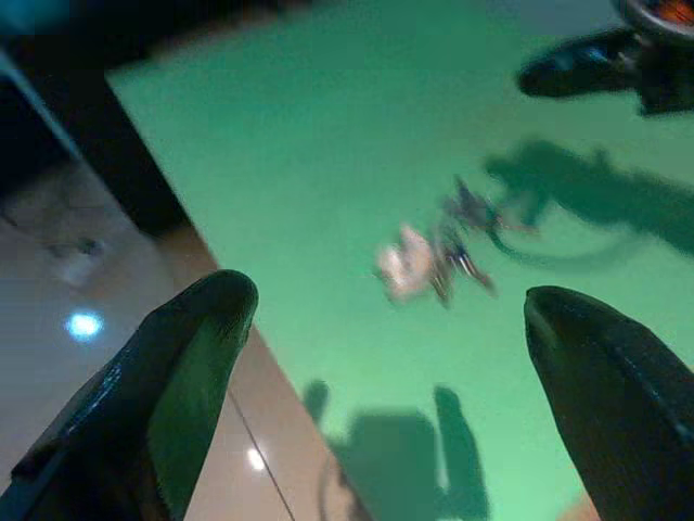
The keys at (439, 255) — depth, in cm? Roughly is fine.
31 centimetres
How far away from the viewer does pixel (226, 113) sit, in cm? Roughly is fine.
46 centimetres
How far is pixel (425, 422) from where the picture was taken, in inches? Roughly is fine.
10 inches
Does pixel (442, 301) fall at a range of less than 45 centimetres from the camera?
Yes
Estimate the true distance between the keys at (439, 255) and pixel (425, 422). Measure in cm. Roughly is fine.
11 centimetres
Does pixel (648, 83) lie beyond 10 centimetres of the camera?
Yes
